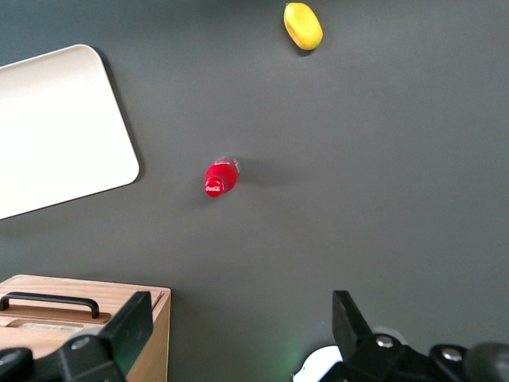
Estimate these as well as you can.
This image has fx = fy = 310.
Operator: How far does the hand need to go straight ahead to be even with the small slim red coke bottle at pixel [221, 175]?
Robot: about 0.342 m
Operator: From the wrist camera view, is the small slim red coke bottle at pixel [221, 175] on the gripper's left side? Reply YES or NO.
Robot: YES
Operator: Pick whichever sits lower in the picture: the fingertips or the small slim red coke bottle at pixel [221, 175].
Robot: the fingertips
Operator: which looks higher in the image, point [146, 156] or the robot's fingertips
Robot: point [146, 156]
